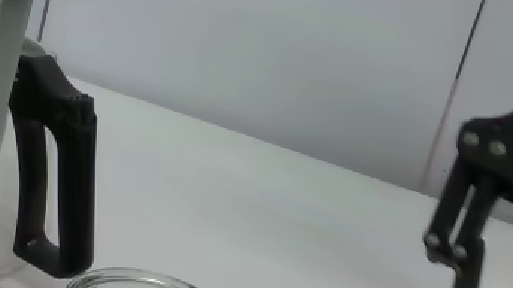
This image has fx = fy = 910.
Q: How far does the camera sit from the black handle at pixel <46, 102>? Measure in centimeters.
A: About 43.4 centimeters.
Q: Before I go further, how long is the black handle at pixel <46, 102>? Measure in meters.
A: About 0.107 meters.
